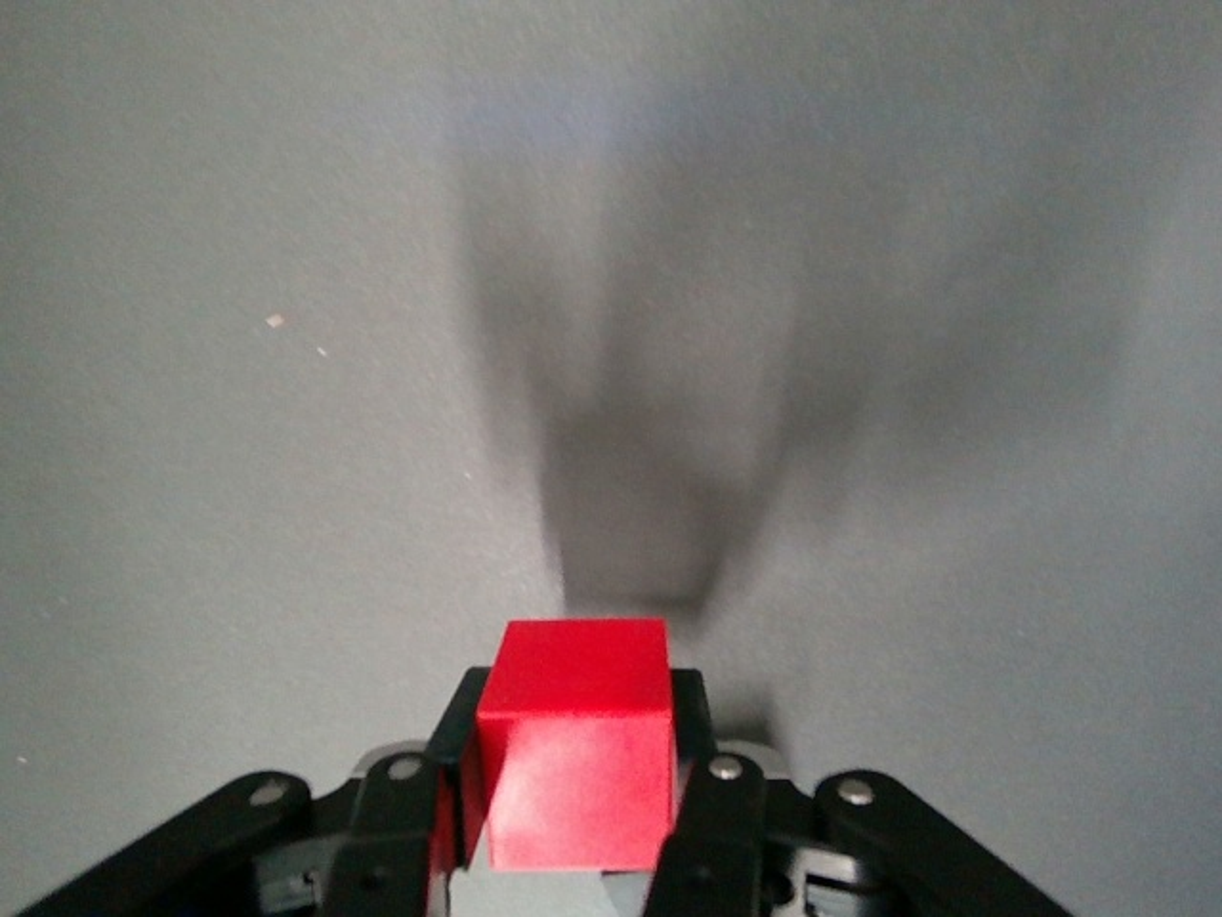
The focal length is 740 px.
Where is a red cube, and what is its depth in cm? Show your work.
Location: (575, 721)
Edge pixels: (576, 619), (576, 868)
Size in the image = 868 - 619 = 249 px
Real size ≈ 4.6 cm
Distance from the camera = focal length * real size / size in the image = 740 * 4.6 / 249 = 13.7 cm
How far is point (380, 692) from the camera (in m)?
0.206
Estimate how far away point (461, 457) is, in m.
0.175
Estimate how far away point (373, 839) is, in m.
0.094
